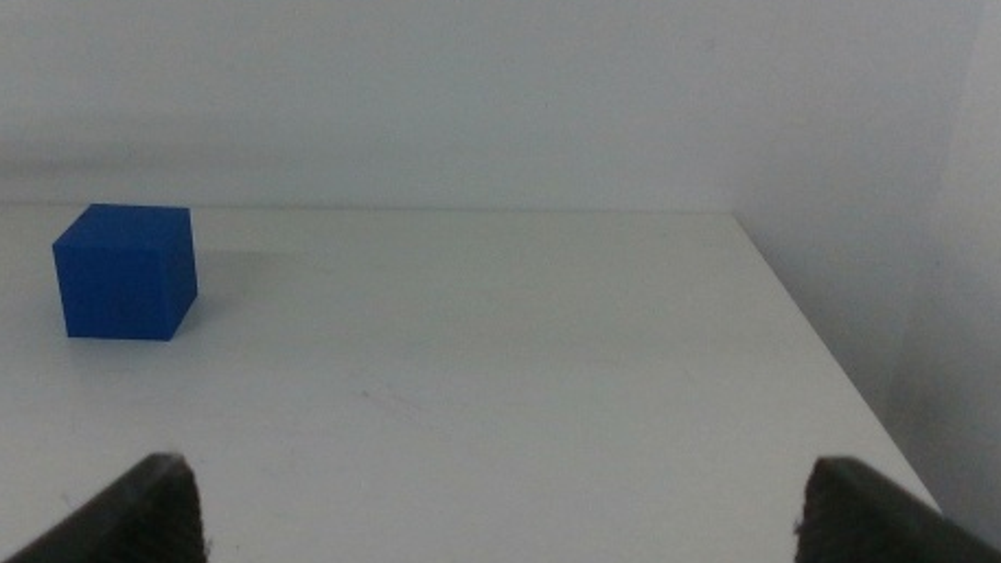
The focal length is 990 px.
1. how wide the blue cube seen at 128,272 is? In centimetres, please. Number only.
7.0
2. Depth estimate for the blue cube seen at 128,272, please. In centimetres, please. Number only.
48.0
